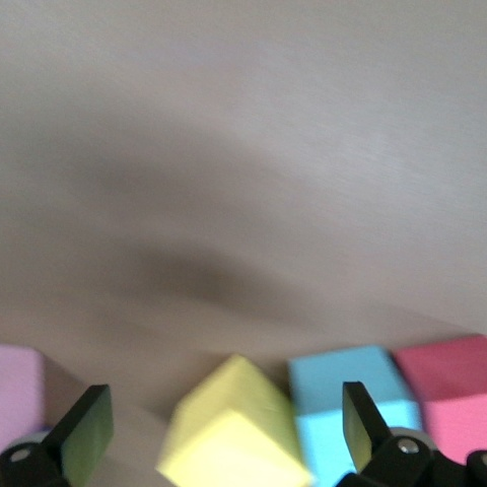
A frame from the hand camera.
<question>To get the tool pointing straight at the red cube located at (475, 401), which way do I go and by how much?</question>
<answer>right 0.125 m, down 0.025 m</answer>
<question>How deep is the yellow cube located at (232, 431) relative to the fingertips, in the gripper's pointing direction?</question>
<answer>roughly 0.039 m</answer>
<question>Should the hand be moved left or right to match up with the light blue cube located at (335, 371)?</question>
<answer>right</answer>
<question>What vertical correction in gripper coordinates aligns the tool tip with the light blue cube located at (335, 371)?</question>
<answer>down 0.026 m</answer>
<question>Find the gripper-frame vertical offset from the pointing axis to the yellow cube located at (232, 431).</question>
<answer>down 0.044 m</answer>
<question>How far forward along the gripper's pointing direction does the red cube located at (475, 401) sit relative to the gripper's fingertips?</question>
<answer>roughly 0.033 m</answer>
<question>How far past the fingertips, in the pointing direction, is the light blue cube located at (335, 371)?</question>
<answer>roughly 0.071 m</answer>
